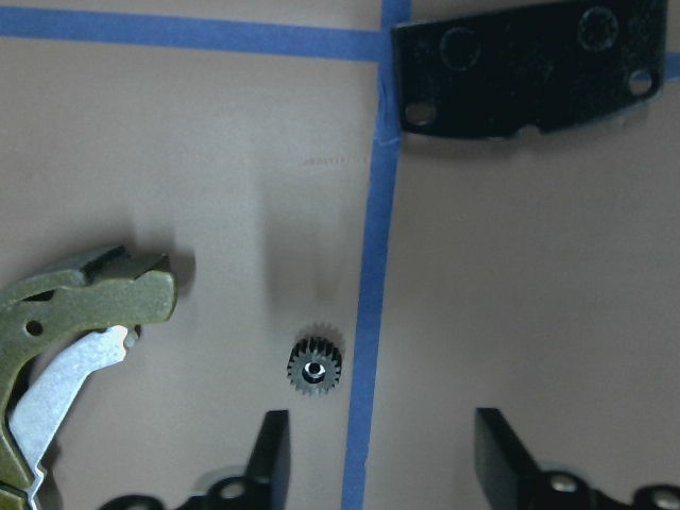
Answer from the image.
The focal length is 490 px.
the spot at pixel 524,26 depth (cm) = 16.1
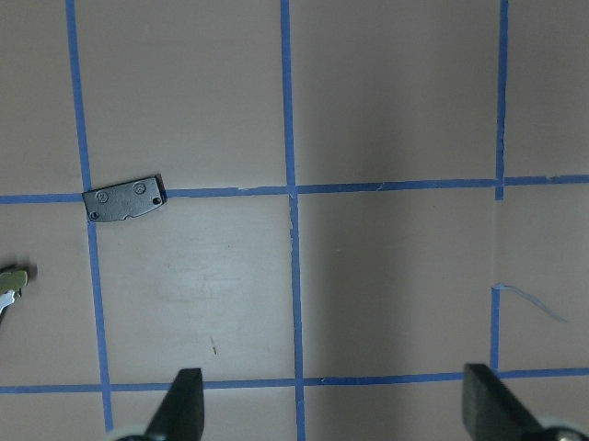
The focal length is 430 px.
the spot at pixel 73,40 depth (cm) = 48.3
